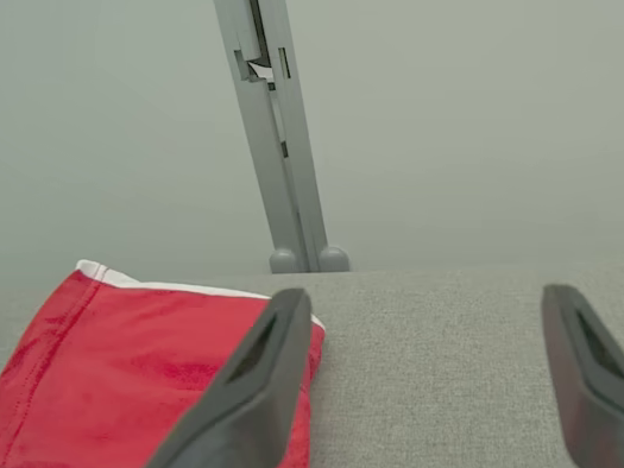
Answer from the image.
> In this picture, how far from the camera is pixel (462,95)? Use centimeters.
The camera is 68.7cm from pixel (462,95).
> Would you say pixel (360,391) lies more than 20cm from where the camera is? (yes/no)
yes
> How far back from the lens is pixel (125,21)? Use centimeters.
Maybe 74.4cm.
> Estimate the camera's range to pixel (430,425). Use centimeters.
The depth is 29.7cm.
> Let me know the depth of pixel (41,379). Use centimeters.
Looks like 31.0cm.
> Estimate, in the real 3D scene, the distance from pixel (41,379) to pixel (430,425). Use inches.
Close to 7.7in.
